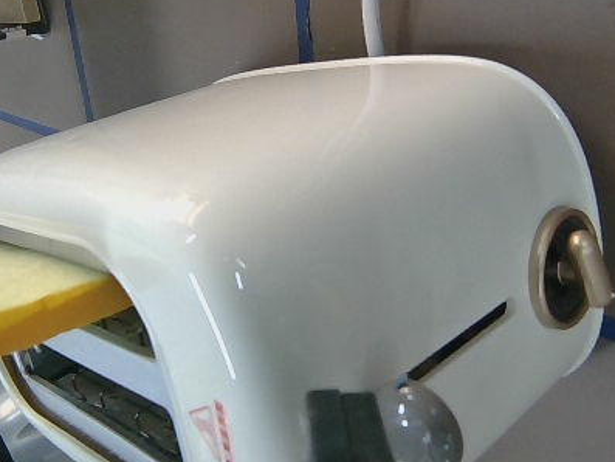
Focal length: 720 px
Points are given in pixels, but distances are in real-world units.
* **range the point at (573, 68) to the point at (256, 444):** 170 mm
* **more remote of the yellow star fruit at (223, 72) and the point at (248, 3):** Can't see any yellow star fruit
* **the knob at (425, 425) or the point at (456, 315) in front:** The knob at (425, 425)
